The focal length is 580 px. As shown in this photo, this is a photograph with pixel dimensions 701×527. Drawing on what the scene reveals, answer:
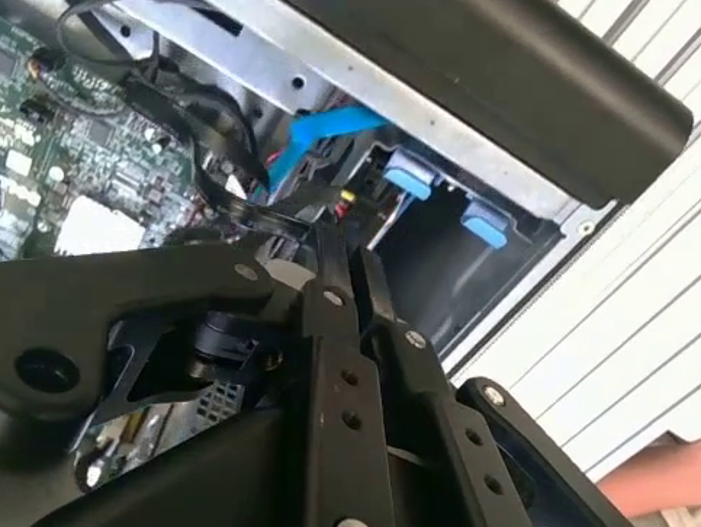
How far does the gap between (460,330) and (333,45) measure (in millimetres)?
117

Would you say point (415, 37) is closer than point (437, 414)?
No

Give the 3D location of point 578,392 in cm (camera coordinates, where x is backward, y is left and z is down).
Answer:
(-43.5, -17.0, 9.7)

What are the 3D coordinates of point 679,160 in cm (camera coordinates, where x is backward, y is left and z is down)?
(-34.1, -19.0, -5.9)

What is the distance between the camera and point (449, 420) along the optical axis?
99 mm

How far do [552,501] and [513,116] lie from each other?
0.107m

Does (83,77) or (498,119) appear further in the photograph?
(83,77)

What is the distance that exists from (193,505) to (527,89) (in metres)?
0.142

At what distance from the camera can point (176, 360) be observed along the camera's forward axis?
10.9cm

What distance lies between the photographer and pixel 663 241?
0.368m

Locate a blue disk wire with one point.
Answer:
(324, 134)

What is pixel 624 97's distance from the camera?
16.9 cm

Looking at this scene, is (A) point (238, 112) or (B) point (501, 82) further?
(A) point (238, 112)

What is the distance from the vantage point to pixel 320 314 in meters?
0.117

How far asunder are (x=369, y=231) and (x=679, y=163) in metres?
0.230

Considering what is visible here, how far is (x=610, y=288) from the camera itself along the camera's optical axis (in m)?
0.386

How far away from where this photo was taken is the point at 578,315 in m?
0.399

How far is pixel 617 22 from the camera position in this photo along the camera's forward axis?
304 mm
